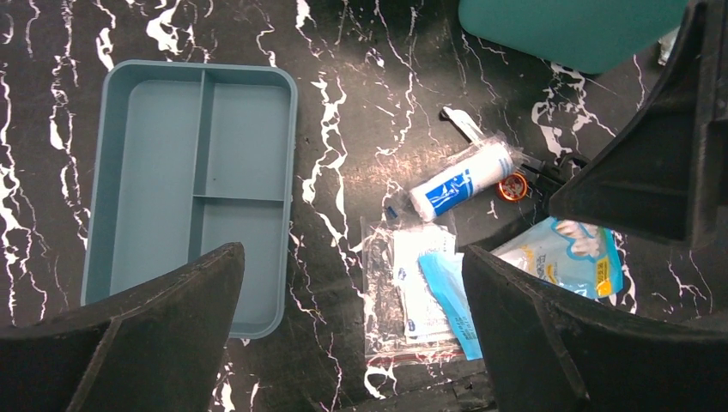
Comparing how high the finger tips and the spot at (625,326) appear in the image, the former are higher.
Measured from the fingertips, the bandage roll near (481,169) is 17.9 cm away.
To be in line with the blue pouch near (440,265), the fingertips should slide 6.7 cm right.
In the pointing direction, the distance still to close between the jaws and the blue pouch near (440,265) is 6.8 cm.
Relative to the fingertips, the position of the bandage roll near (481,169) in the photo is higher.
